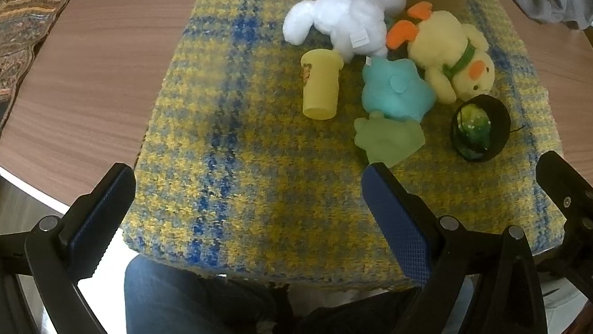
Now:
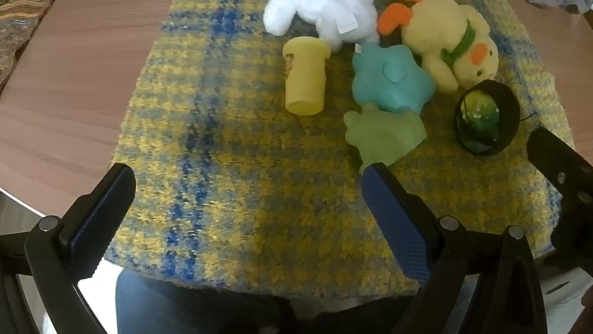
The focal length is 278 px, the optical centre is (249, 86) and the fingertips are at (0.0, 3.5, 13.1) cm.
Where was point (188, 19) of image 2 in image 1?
[210, 24]
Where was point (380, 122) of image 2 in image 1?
[385, 128]
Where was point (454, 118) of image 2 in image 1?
[451, 127]
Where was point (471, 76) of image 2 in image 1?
[468, 90]
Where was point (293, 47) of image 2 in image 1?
[311, 58]
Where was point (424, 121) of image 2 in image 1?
[423, 128]
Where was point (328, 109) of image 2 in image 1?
[339, 114]
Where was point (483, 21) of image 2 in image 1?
[483, 39]
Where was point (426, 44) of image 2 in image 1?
[429, 59]
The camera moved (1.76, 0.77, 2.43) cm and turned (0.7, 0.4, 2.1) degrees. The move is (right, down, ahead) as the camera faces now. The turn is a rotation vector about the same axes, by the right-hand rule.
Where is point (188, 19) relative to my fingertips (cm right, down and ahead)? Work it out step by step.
In image 1: (210, 24)
Lens distortion: too large to triangulate
Depth by eye ≈ 31.3 cm
Right of the camera ≈ -7.1 cm
Down from the camera ≈ -7.8 cm
From the fingertips = (right, down, depth) - fingertips = (-7.1, -7.8, 31.3) - (0.0, 3.5, 13.1) = (-7.1, -11.3, 18.2) cm
If I closed now, would that point be between the fingertips? no
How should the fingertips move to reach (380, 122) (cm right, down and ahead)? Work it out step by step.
In image 1: (385, 128)
Lens distortion: too large to triangulate
Depth by eye ≈ 17.7 cm
Right of the camera ≈ 9.1 cm
Down from the camera ≈ 2.5 cm
From the fingertips = (right, down, depth) - fingertips = (9.1, 2.5, 17.7) - (0.0, 3.5, 13.1) = (9.1, -1.0, 4.6) cm
If I closed now, would that point be between the fingertips? no
